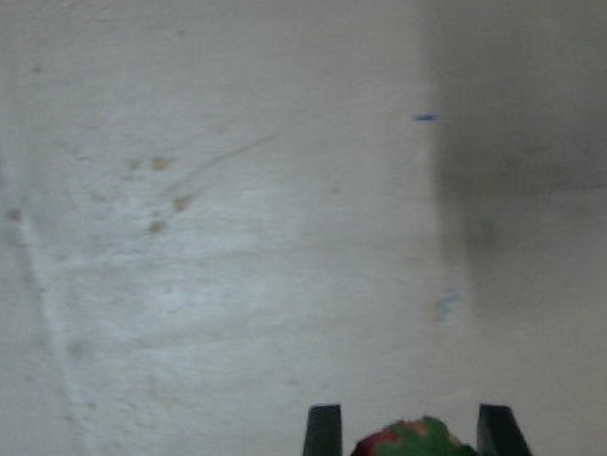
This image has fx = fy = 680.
Query: Please tell me the depth of pixel x=85, y=91 as seen from the camera.
Result: 20.9 centimetres
Query: Quick one: depth of pixel x=191, y=351?
Result: 23.3 centimetres
Query: Give me the direct distance from pixel x=487, y=280 to pixel x=85, y=91.
Result: 13.6 centimetres
